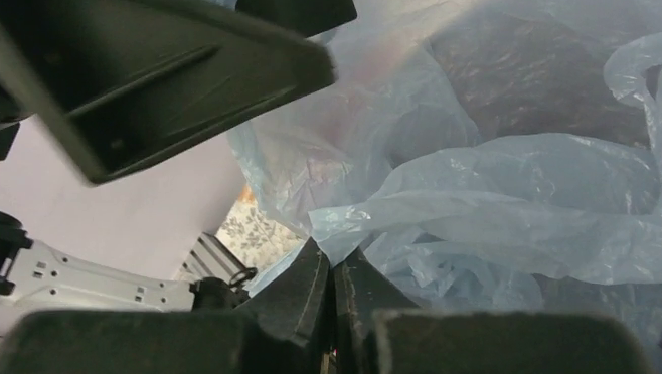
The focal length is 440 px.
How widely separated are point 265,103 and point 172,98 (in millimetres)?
29

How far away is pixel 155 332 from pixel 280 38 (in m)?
0.104

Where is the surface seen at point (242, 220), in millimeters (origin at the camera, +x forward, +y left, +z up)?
(822, 166, -63)

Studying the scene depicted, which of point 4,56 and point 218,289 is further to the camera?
point 218,289

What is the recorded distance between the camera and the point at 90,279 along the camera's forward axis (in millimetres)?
481

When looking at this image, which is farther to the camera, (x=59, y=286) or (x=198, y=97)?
(x=59, y=286)

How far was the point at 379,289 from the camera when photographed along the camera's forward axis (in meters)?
0.090

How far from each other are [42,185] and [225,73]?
2.370 feet

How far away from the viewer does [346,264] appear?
10.5cm

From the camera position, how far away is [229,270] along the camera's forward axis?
0.778 meters

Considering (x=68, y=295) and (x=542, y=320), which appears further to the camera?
(x=68, y=295)

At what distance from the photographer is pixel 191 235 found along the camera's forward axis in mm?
892

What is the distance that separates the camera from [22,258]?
441mm

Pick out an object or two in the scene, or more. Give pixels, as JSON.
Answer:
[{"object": "bag", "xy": [528, 186]}]

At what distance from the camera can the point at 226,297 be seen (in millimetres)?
584

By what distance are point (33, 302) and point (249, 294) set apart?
0.292 meters

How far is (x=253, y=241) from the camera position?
0.770 m

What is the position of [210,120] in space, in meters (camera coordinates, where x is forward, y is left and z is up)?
(0.136, 0.037, 0.021)
